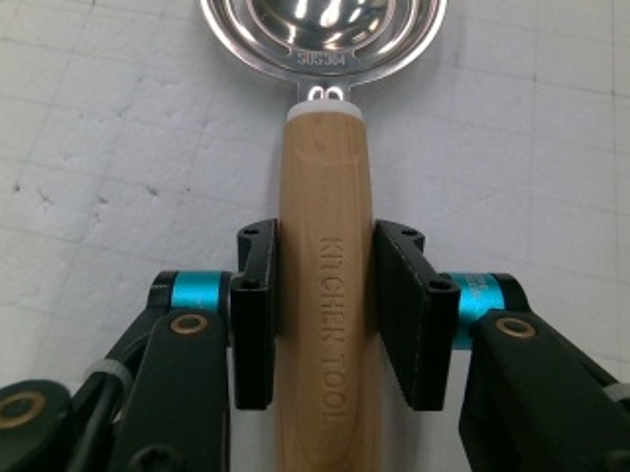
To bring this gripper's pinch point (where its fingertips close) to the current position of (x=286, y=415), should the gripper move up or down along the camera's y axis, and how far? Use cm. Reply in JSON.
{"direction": "down", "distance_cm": 2.6}

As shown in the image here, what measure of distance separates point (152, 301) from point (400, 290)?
1.74 inches

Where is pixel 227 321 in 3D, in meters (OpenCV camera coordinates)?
(-0.015, 0.015, 0.071)

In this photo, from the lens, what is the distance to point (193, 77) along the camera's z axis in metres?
0.130

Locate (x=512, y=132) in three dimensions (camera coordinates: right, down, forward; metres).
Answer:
(0.059, -0.031, 0.131)

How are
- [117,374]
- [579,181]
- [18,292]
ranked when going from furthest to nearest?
[579,181], [18,292], [117,374]

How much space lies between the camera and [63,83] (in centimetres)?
12.6

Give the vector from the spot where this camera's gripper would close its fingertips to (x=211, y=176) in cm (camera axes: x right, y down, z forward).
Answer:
(-3.1, -2.5, 0.7)

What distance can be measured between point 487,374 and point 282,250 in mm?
44

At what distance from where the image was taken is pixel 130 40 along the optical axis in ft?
0.434

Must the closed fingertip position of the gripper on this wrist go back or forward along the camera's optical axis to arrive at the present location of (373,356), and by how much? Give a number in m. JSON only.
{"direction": "back", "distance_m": 0.031}

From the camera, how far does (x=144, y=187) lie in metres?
0.118

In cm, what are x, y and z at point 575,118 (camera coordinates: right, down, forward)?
(7.8, -3.5, 13.4)

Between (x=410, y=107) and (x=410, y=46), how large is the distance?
18 mm

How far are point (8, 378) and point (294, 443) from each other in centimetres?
7.6

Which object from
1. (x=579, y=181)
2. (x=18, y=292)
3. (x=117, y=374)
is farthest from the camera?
(x=579, y=181)

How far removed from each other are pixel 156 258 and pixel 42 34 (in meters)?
0.087

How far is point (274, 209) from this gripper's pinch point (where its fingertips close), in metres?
0.020

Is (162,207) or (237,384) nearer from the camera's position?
(237,384)

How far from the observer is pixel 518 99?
13.5 cm

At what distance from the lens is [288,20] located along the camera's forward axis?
122mm

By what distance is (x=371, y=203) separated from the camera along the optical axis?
96 mm

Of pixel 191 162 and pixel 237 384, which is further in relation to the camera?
pixel 191 162

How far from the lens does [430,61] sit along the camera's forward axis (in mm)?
137

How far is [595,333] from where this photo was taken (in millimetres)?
115

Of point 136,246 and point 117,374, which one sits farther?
point 136,246

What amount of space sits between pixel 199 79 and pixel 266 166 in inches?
1.43
